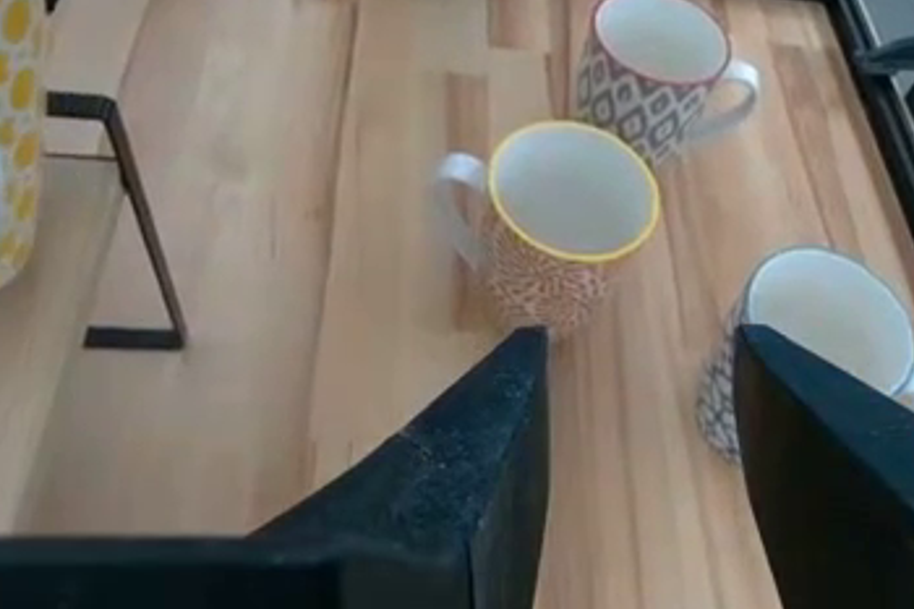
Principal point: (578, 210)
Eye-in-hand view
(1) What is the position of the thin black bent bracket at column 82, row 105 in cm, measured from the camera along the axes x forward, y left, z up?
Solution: 29.3, 17.0, 3.8
